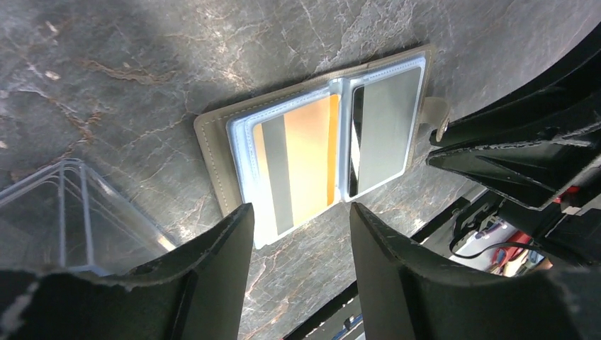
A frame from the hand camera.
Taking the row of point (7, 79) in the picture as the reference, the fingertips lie below it.
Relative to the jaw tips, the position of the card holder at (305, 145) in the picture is higher.
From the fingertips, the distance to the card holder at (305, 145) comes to 44 millimetres.
